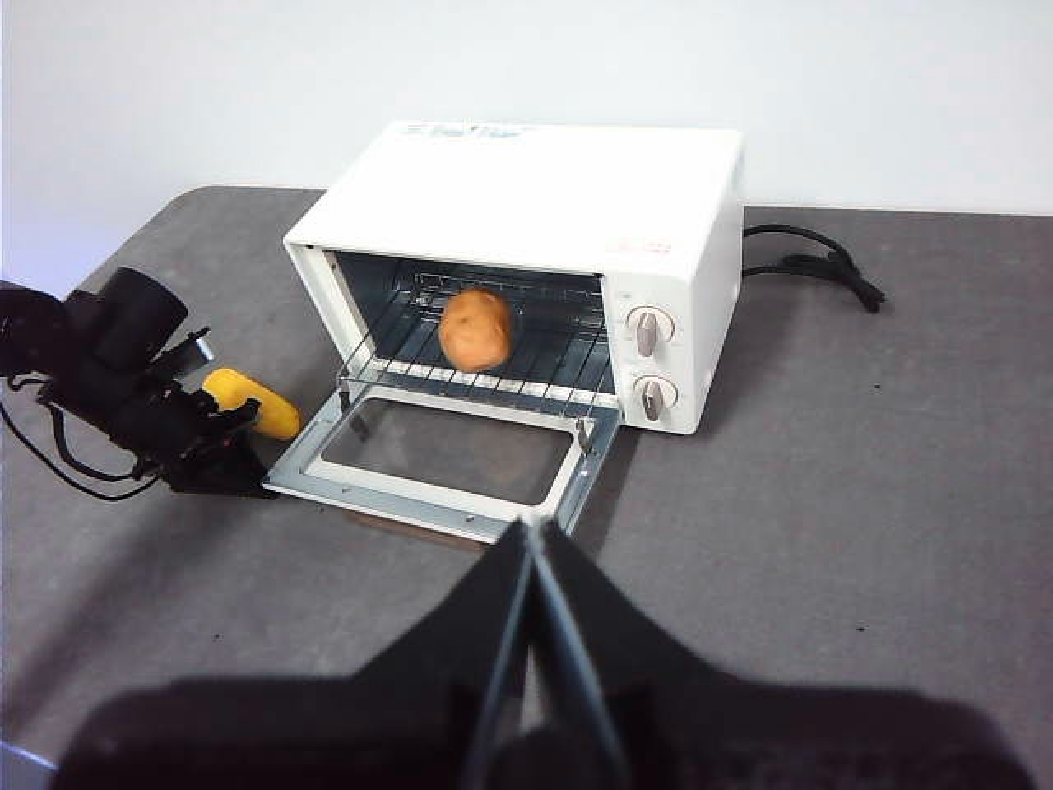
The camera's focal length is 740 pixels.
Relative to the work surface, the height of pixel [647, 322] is 6.5 inches.
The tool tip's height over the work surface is 16.9 inches.
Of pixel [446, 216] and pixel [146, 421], pixel [446, 216] is higher.
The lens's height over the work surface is 21.4 inches.
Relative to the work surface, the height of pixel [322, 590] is 0.0 inches.
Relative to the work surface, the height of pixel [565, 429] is 0.8 inches.
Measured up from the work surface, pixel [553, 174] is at 8.0 inches.
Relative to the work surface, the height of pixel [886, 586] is 0.0 inches.
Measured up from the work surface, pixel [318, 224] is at 8.1 inches.
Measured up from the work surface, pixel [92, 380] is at 7.5 inches.
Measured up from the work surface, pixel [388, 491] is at 1.6 inches.
